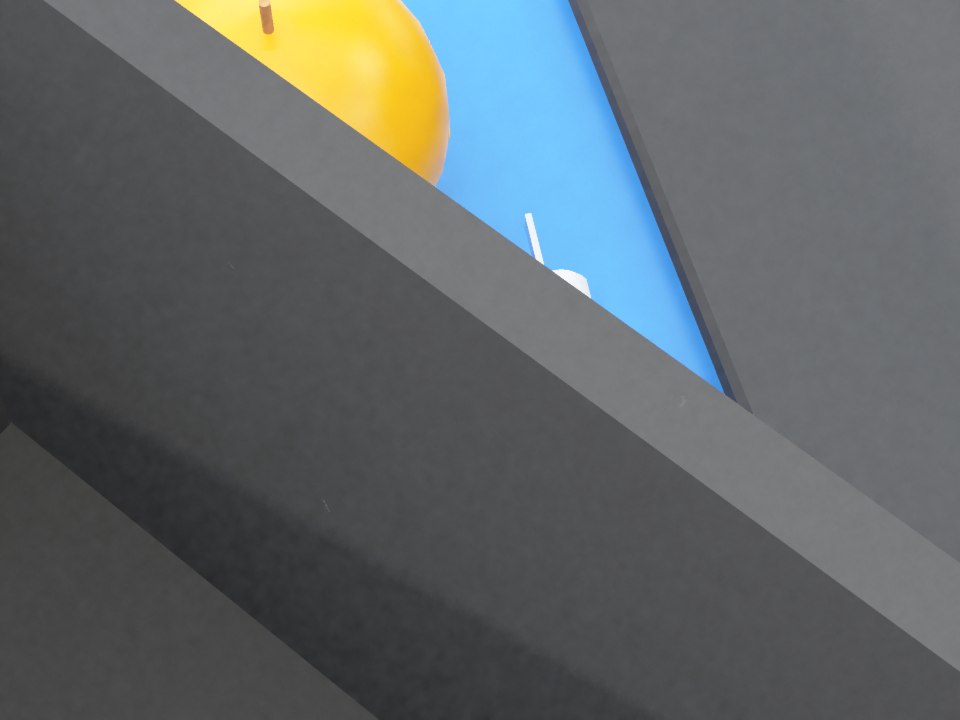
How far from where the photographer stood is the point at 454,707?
0.498 m

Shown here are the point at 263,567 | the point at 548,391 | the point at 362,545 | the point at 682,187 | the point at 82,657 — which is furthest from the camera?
the point at 682,187

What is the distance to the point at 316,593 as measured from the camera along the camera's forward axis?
507mm

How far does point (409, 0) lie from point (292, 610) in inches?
7.14

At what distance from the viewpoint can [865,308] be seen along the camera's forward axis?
58.3 centimetres

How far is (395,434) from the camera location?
404 mm

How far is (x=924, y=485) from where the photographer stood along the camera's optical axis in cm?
56.2

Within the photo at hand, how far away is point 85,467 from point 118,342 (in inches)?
3.79

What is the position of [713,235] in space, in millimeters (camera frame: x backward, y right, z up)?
(-592, 55, 29)

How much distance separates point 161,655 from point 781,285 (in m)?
0.165

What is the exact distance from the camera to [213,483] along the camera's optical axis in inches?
19.69

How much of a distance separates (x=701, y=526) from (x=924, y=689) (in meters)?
0.037

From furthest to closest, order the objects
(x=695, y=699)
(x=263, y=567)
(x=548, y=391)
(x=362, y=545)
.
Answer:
(x=263, y=567) > (x=362, y=545) > (x=695, y=699) > (x=548, y=391)

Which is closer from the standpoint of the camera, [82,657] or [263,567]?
[263,567]

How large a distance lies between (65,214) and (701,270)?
0.634 ft

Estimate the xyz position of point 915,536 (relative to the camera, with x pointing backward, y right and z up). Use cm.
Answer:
(-33.0, 5.7, -2.3)

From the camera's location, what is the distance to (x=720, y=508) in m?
0.336

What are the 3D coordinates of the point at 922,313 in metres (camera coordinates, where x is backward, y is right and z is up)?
(-0.582, 0.102, 0.011)

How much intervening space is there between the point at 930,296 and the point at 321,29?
153mm

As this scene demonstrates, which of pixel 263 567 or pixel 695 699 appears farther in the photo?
pixel 263 567

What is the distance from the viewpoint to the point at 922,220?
0.593 meters

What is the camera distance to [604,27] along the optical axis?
620 millimetres

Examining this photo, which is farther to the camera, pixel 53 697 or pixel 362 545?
pixel 53 697
